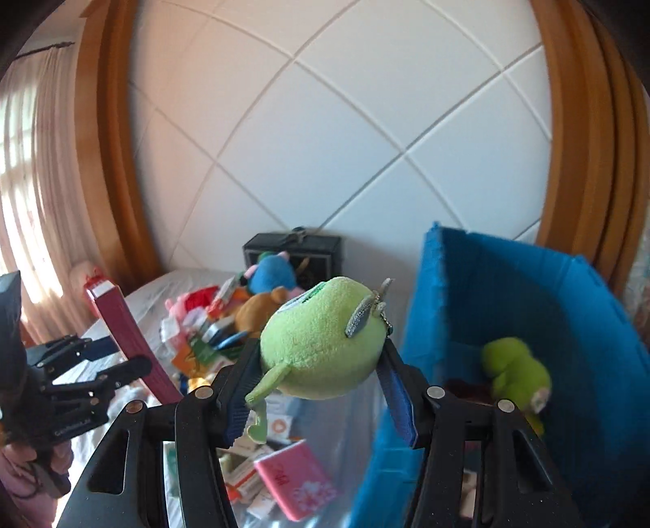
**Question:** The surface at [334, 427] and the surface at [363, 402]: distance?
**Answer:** Somewhere around 86 millimeters.

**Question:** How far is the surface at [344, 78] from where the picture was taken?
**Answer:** I'd estimate 550 millimeters.

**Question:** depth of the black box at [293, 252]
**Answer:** Maybe 727 millimeters.

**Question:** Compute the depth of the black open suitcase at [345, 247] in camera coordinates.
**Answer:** I can't see the black open suitcase here.

